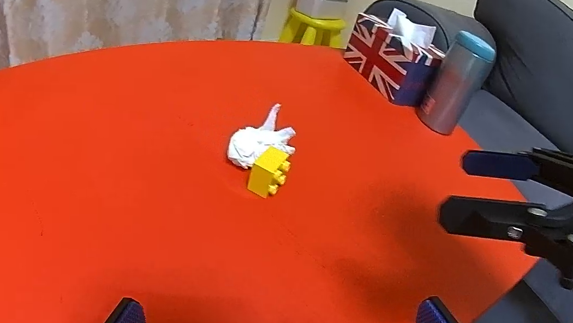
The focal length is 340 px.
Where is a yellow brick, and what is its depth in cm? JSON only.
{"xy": [269, 172], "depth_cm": 26.9}
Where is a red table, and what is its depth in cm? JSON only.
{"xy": [70, 191], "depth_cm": 24.3}
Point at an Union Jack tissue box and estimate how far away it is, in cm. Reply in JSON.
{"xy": [389, 70], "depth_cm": 47.2}
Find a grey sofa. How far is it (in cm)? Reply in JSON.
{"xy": [534, 21], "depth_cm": 68.3}
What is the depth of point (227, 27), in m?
1.286
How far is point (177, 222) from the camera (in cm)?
25.1
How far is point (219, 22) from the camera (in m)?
1.210
